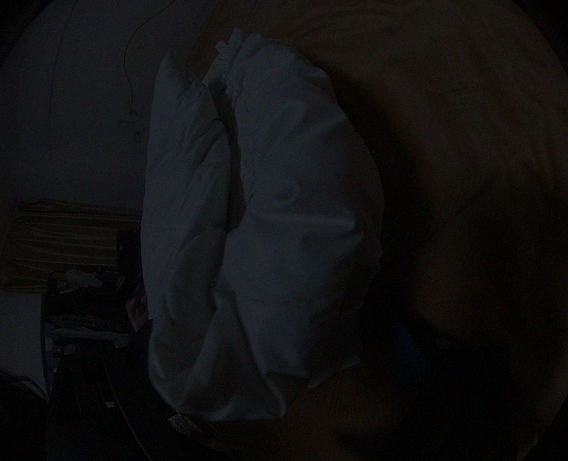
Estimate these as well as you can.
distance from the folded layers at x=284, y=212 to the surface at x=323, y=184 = 0.014 m
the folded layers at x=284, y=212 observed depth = 0.064 m
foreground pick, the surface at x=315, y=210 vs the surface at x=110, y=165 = The surface at x=315, y=210
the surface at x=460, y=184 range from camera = 0.080 m
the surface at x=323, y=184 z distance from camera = 0.060 m
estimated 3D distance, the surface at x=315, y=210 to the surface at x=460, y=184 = 0.084 m
